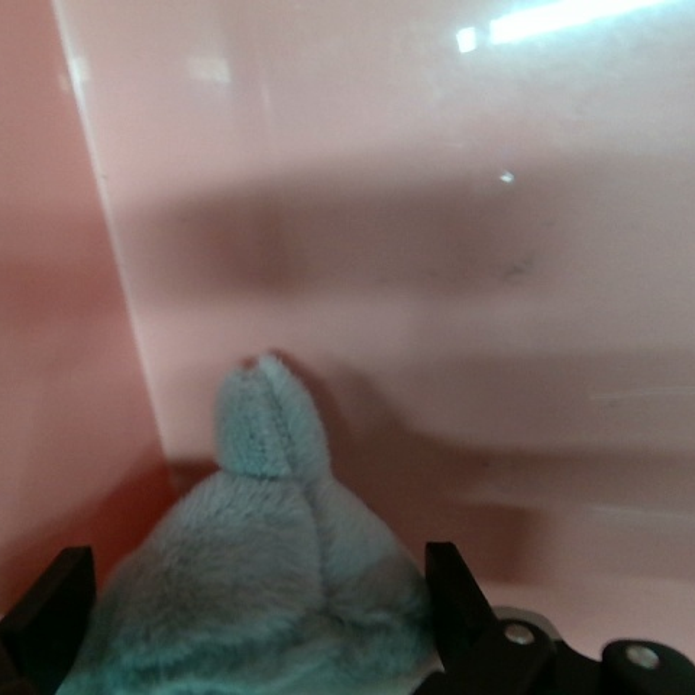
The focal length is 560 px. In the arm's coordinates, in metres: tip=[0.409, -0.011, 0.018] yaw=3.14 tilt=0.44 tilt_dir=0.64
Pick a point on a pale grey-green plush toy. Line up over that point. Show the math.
Pale grey-green plush toy: at (265, 579)
Where the gripper would land: (291, 502)
Error right in the picture: about 0.014 m (measured parallel to the ground, though from here the point appears left of the landing spot)
Error up in the picture: about 0.018 m (measured parallel to the ground, though from here the point appears below the landing spot)
Picture right, in the arm's axes = (cos(yaw), sin(yaw)) = (cos(3.14), sin(3.14)) = (-1.000, 0.002)
Picture up, in the arm's axes = (-sin(yaw), cos(yaw)) = (-0.002, -1.000)
Move = error right * picture right + error up * picture up = 0.014 * (-1.000, 0.002) + 0.018 * (-0.002, -1.000) = (-0.014, -0.018) m
Target = tip + move = (0.409, -0.011) + (-0.014, -0.018) = (0.395, -0.029) m
Distance to move = sqrt((-0.014)^2 + (-0.018)^2) = 0.023 m
Already lined up (within 0.02 m)? 0.023 >= 0.02, so no
